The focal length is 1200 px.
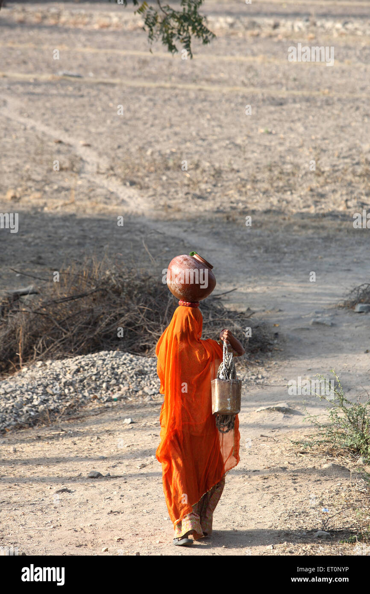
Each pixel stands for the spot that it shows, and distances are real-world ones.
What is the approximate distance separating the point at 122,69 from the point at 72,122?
416 inches

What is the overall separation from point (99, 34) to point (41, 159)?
29074mm

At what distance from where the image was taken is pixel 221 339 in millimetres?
5590

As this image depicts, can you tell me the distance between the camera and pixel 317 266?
16.7m

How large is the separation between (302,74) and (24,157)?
14050 millimetres

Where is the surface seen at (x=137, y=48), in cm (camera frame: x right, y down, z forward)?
(-186, -969, 4669)

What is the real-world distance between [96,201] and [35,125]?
821 centimetres

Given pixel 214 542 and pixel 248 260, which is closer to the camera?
pixel 214 542

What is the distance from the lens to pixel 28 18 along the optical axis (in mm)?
60719

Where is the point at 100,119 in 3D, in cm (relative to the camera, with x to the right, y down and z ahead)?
(-212, -447, 3009)

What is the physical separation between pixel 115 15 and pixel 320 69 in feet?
79.2

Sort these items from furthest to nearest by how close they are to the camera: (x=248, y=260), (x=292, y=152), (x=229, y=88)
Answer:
(x=229, y=88) > (x=292, y=152) > (x=248, y=260)

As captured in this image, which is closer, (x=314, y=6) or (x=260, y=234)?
(x=260, y=234)

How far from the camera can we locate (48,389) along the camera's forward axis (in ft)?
33.3

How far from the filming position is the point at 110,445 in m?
8.70

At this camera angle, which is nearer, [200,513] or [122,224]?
[200,513]

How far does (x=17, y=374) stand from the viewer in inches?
431

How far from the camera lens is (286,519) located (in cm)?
625

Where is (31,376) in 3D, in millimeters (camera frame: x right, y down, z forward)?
(-1350, 699, 10570)

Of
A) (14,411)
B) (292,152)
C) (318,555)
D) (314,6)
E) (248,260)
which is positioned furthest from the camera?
(314,6)

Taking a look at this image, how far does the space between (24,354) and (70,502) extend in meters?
4.78

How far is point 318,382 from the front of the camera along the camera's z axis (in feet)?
33.8

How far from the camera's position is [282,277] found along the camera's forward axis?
15836 millimetres
